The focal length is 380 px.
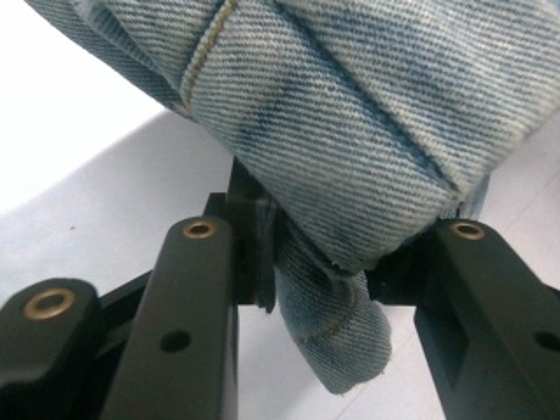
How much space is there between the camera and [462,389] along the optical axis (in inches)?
2.63

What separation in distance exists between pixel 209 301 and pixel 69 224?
0.498 ft

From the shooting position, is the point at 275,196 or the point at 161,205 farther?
the point at 161,205

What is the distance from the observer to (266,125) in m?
0.08

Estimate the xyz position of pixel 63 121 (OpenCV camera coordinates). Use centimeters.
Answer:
(-11.3, -4.6, 19.8)

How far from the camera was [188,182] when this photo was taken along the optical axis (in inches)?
7.89

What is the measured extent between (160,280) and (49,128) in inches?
6.75

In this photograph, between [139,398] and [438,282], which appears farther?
[438,282]

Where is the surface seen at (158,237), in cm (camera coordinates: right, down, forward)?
(-6.0, 1.3, 18.9)

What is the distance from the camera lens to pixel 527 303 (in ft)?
0.20

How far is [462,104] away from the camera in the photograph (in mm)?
70

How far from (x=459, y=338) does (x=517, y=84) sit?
0.163 feet

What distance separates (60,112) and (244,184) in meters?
0.16

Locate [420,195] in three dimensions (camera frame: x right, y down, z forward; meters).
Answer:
(0.027, -0.003, 0.073)

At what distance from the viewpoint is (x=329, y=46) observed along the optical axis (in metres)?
0.07

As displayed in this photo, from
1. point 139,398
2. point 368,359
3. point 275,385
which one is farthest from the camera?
point 275,385

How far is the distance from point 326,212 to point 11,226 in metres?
0.17

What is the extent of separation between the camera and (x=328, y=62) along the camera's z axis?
72mm

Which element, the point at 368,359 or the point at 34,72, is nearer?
the point at 368,359

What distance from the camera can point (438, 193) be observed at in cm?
7.4

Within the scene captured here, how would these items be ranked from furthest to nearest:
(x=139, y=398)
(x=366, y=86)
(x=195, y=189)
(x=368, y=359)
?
(x=195, y=189) > (x=368, y=359) > (x=366, y=86) > (x=139, y=398)

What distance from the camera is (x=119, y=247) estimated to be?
0.605ft

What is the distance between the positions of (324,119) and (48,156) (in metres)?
0.17
